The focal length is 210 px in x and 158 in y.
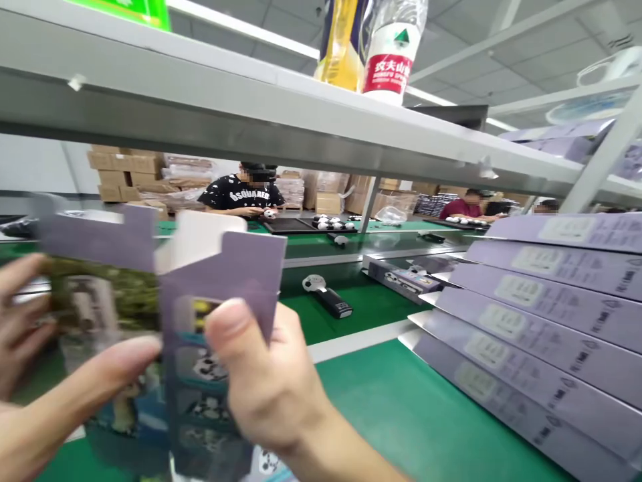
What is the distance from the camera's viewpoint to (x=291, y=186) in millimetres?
5572

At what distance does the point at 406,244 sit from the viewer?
1.663m

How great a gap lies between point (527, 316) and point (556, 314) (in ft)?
0.099

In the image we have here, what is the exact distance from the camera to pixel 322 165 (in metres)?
1.157

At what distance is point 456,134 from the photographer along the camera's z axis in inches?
12.40

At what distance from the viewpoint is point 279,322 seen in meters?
0.130

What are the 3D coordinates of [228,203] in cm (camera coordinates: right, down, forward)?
(-59.6, -32.1, 131.9)

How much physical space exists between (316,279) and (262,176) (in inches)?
38.39

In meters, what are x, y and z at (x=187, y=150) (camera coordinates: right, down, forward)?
(-0.651, -0.582, 0.983)

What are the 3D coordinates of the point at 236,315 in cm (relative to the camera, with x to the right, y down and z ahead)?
(-3.6, 4.1, 8.7)

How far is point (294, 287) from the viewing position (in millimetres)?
589

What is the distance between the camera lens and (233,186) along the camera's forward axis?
1286 mm

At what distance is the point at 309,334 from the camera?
421mm

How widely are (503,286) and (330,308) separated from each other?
0.328 metres

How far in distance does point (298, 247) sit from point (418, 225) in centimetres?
144.6

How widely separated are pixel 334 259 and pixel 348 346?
45.3cm

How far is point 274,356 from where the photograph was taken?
10.7 cm
